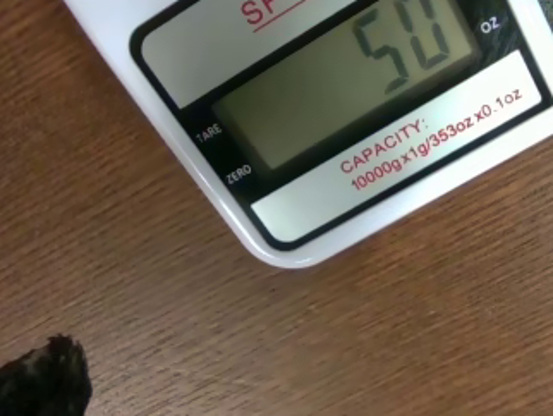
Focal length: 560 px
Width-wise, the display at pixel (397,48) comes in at 1.8 cm.
